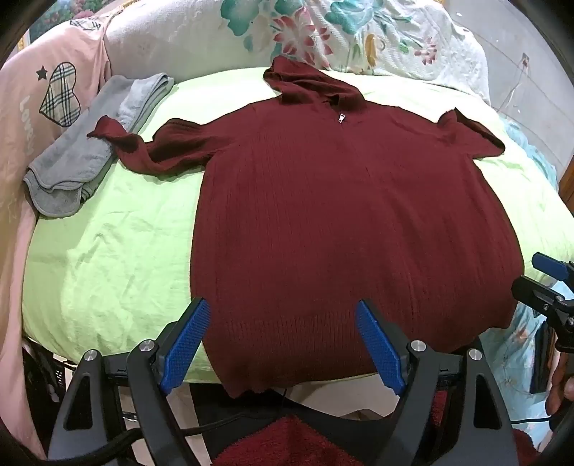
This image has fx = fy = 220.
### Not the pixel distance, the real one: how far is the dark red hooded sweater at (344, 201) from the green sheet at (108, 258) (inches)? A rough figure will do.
13

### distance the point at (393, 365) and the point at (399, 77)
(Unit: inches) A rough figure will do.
33

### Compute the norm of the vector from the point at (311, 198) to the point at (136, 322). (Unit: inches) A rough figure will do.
10

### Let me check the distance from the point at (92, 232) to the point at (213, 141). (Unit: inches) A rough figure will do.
10

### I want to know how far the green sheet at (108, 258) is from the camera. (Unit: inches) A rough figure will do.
10

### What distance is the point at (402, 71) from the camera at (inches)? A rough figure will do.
20

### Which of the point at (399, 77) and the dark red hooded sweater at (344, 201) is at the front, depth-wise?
dark red hooded sweater at (344, 201)

